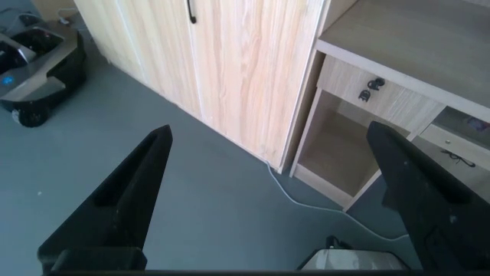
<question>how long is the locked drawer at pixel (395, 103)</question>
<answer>281 millimeters</answer>
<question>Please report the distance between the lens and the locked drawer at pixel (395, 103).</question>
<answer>634 millimeters</answer>
